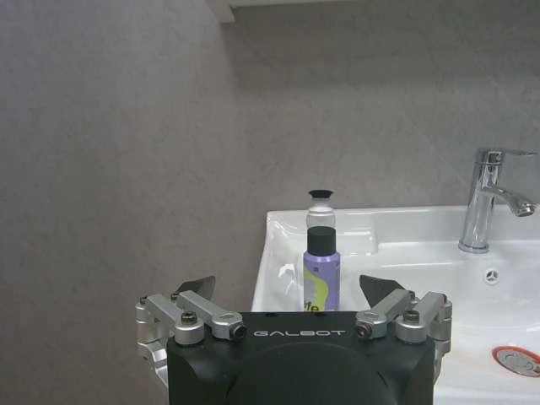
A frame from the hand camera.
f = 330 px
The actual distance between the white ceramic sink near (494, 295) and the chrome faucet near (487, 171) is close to 8.6 in.
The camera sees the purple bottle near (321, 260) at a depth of 15.3 in.
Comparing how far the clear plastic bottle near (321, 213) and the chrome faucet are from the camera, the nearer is the clear plastic bottle.
